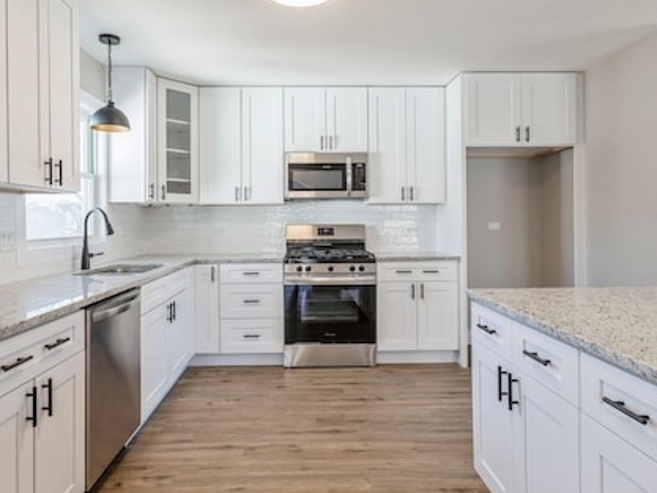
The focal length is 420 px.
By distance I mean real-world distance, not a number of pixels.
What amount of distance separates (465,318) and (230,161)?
247 cm

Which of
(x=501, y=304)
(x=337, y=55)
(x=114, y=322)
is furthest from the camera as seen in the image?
(x=337, y=55)

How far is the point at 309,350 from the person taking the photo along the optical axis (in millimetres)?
3566

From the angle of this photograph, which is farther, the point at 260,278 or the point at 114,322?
the point at 260,278

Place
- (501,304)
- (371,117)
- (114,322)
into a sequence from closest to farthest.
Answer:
(501,304)
(114,322)
(371,117)

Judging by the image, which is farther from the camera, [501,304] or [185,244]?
[185,244]

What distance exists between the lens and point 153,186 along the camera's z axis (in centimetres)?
336

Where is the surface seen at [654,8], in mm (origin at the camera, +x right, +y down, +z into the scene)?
(1861, -1368, 2414)

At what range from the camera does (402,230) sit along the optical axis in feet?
13.8

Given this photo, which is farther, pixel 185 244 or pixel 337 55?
pixel 185 244

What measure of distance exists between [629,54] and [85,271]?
3.97m

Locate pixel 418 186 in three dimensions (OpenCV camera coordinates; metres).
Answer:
(0.82, -0.56, 3.90)

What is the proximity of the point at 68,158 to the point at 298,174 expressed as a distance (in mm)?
1992

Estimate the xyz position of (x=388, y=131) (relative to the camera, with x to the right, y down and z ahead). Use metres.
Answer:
(0.54, -1.07, 3.85)

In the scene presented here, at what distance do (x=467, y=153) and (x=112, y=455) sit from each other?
3.51 meters

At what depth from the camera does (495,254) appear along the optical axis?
4381mm

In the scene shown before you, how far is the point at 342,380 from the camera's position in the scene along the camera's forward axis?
3333 mm

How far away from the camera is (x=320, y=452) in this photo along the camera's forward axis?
2344mm

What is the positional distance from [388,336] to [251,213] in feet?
5.63

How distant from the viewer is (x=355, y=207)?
4142 millimetres

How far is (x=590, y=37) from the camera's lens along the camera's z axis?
110 inches

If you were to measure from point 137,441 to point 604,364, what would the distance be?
234cm

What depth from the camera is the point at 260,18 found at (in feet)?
8.00
